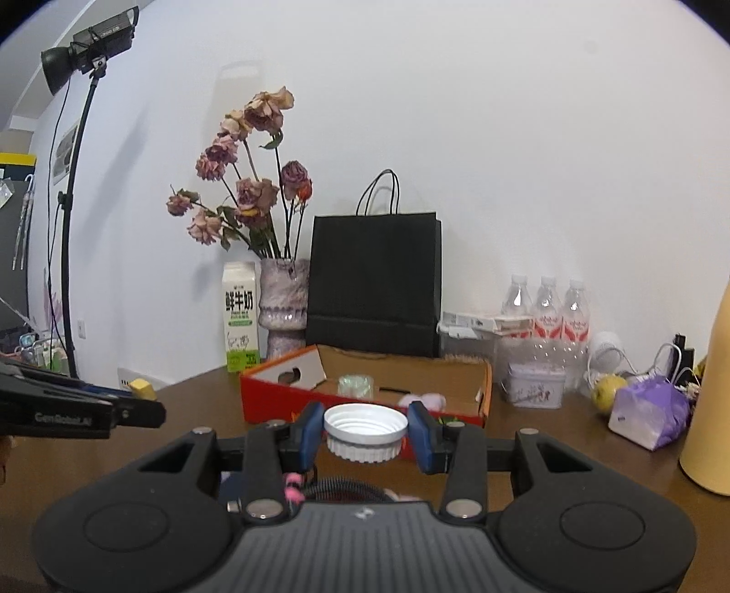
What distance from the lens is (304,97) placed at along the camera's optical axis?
2.364 ft

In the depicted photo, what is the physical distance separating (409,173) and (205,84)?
0.797 metres

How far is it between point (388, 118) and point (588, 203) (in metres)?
0.480

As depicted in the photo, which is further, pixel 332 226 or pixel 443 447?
pixel 332 226

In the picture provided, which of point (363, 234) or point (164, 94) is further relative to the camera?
point (164, 94)

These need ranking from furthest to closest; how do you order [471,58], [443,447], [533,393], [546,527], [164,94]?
[164,94], [471,58], [533,393], [443,447], [546,527]

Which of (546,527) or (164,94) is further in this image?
(164,94)

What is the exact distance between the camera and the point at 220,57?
78.3 centimetres

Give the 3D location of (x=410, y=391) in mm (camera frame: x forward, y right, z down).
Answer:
(595, 79, 111)

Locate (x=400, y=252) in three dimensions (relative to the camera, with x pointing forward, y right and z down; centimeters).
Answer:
(59.2, 6.2, -13.6)

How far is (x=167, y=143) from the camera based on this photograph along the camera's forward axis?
89.0 cm

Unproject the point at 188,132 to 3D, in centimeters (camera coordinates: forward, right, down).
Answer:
(85.5, -57.5, -63.8)

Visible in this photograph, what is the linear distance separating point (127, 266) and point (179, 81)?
0.722 meters

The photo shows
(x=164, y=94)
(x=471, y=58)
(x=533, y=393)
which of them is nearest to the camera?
(x=533, y=393)

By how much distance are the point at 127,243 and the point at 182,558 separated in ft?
4.417

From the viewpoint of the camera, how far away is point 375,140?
2.249 feet

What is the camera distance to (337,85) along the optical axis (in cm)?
68.9

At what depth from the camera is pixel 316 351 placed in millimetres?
643

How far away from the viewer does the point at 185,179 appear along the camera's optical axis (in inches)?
34.54

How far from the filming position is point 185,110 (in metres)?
0.850

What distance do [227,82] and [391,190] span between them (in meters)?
0.682

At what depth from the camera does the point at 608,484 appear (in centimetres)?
5.3

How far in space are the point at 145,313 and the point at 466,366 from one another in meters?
1.059
